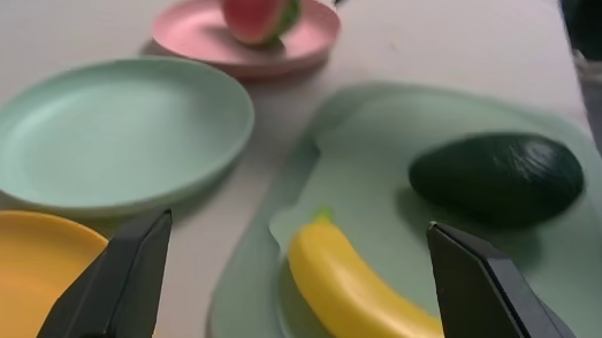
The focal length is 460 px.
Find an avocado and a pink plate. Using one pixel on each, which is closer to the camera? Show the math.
Avocado: at (504, 179), depth ≈ 23.9 cm
Pink plate: at (191, 30), depth ≈ 49.4 cm
Comparison: 23.9 < 49.4
Closer: avocado
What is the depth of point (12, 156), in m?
0.323
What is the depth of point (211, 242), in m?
0.271
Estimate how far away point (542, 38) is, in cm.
47.0
